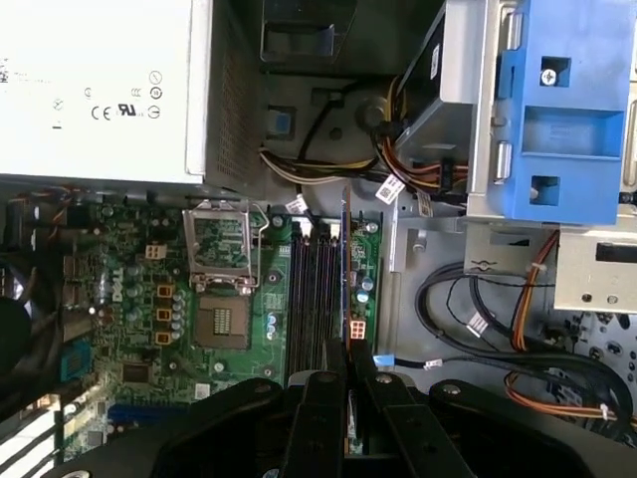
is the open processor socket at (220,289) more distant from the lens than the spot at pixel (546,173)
Yes.
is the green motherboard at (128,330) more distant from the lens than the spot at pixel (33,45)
Yes.
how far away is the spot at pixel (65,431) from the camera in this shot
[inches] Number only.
12.3
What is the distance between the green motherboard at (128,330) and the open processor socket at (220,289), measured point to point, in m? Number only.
0.081
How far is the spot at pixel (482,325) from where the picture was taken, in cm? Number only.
31.2
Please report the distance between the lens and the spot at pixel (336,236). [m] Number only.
0.292
